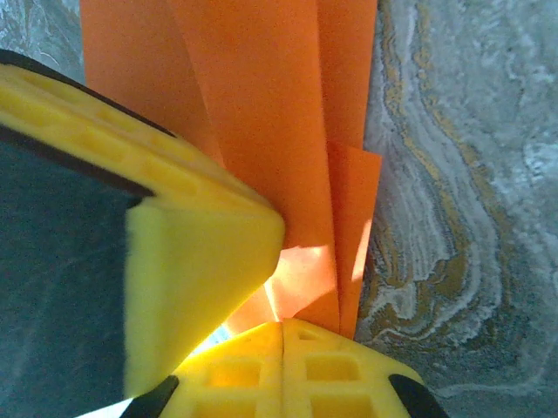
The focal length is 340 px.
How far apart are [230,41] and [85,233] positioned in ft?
0.186

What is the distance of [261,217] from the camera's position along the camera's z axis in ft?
0.222

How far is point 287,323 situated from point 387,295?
0.026 metres

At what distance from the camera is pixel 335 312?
81mm

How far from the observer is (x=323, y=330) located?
83 mm

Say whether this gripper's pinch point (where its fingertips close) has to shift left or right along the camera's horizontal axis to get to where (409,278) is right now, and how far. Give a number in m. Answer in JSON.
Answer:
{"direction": "right", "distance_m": 0.027}

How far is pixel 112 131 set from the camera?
0.062 m

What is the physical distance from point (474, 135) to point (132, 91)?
9.6cm

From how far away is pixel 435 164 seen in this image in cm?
6.5

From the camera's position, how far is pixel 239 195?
7.0cm

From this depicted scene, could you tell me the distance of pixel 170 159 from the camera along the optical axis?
0.216 feet

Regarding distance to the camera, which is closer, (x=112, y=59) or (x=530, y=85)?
(x=530, y=85)

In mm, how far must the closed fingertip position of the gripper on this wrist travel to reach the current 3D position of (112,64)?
99

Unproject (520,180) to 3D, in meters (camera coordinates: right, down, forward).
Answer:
(0.041, -0.005, 0.058)

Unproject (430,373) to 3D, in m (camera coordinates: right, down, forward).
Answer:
(0.033, 0.036, 0.075)

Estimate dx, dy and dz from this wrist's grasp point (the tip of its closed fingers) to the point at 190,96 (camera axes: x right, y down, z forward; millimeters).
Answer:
(-26, -67, 0)

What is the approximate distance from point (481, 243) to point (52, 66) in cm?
15.6

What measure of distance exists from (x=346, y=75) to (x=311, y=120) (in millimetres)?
11

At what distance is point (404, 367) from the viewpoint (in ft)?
0.216

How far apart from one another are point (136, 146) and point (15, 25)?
133mm

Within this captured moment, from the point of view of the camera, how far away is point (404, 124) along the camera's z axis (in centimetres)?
6.6

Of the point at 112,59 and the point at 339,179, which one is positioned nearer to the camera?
the point at 339,179

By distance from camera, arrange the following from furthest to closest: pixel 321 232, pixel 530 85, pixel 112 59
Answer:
pixel 112 59 → pixel 321 232 → pixel 530 85

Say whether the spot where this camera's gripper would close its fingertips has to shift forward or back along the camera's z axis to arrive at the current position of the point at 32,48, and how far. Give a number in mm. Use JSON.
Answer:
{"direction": "forward", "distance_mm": 43}

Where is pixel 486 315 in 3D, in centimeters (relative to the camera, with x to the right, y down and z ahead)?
(4.0, 2.1, 6.6)

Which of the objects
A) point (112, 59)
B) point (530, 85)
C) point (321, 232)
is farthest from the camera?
point (112, 59)

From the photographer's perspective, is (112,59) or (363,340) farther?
(112,59)
